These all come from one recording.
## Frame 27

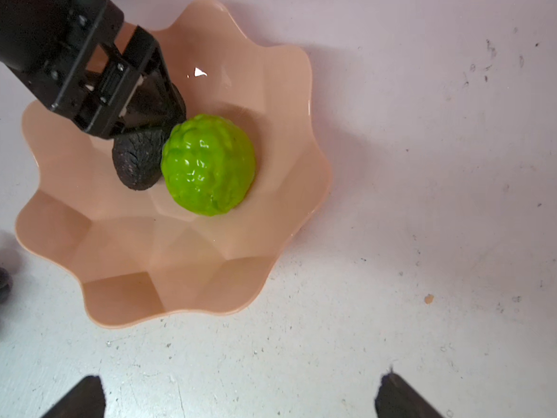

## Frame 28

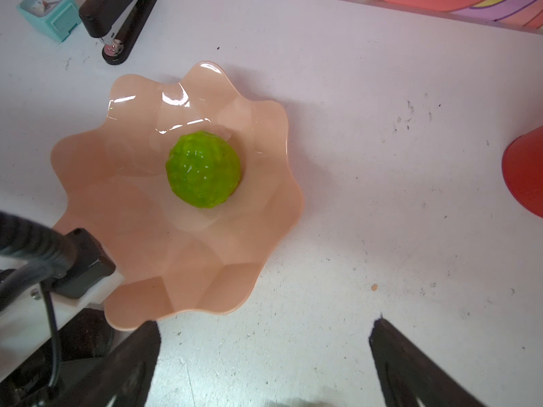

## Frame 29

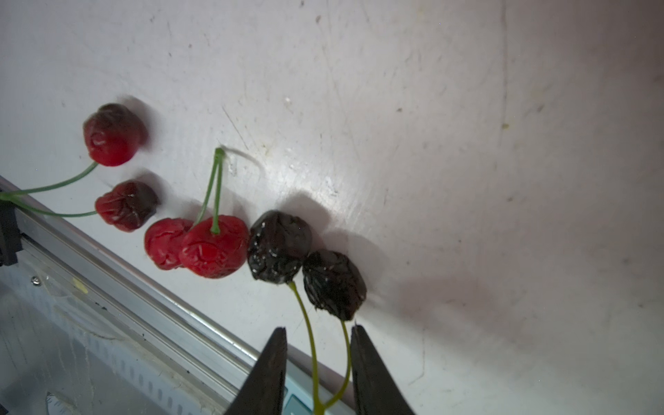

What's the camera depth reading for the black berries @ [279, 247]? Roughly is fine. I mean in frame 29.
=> Somewhere near 3 inches.
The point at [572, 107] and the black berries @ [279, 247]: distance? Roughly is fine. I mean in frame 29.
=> approx 4 inches
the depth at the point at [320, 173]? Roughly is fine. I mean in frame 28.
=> Roughly 11 inches from the viewpoint.
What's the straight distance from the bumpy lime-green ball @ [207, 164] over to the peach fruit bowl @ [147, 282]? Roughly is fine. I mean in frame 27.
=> ~4 inches
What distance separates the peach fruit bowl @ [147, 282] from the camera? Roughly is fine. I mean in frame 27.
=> About 10 inches.
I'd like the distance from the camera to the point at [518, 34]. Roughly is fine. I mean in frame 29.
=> Somewhere near 3 inches.
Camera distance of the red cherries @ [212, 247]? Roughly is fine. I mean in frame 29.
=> Maybe 4 inches.
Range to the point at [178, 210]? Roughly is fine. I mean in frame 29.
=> Depth: 5 inches.
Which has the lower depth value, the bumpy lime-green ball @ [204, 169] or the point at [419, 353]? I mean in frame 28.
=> The point at [419, 353], I think.
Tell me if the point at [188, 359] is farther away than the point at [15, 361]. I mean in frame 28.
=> yes
